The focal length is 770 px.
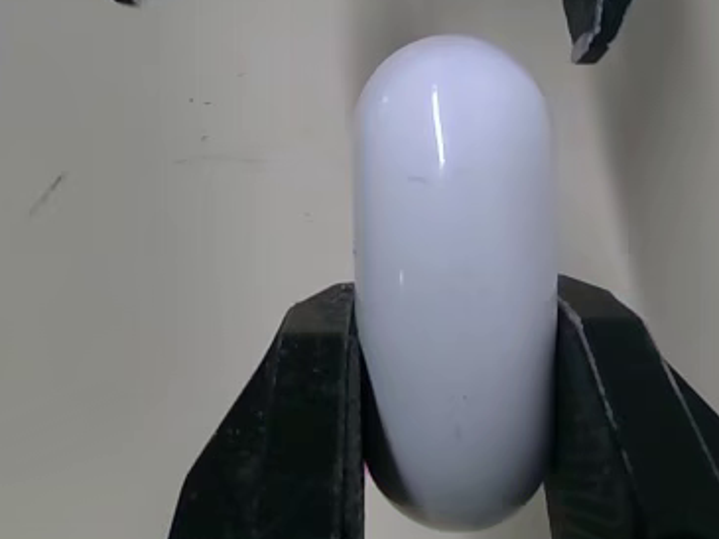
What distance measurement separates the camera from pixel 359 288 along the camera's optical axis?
0.256 ft

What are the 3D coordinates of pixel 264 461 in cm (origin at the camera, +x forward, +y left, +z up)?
(6.5, 0.8, -1.6)

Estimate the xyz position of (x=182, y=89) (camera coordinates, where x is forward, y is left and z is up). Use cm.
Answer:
(20.8, 4.9, 4.9)

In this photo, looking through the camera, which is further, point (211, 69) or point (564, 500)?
point (211, 69)

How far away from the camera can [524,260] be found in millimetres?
73

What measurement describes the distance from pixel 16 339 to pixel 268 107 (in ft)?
0.29

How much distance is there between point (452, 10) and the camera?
20.3cm

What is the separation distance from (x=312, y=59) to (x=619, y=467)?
16.4 cm

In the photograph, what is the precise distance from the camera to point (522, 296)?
0.239 ft

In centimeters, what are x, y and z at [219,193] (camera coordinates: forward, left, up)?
(19.8, 3.6, 2.0)

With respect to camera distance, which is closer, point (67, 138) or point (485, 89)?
point (485, 89)

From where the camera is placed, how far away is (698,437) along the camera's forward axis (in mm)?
64

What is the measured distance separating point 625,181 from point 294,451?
14.3cm

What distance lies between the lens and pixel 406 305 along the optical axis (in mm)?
73

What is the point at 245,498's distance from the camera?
6.4 centimetres

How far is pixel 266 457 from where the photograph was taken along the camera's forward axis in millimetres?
65

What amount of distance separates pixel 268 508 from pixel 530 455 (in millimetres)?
27

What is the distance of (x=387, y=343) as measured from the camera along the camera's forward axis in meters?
0.07

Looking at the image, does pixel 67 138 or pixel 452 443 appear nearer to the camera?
pixel 452 443

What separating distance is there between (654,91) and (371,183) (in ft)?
0.46
